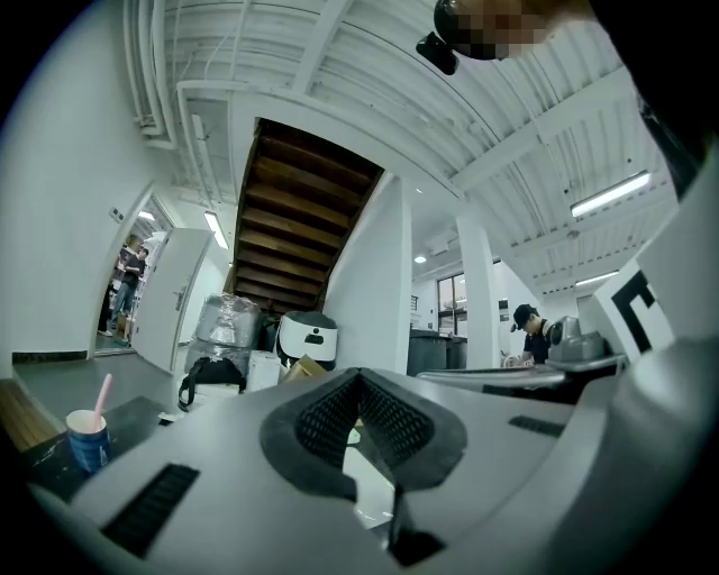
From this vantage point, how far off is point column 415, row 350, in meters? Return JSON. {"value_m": 1.20}
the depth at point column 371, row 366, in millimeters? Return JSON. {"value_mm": 1146}
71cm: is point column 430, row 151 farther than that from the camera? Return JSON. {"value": true}
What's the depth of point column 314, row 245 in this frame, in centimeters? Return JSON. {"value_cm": 205}
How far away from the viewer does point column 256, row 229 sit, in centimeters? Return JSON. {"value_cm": 177}
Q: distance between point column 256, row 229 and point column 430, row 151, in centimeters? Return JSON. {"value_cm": 207}
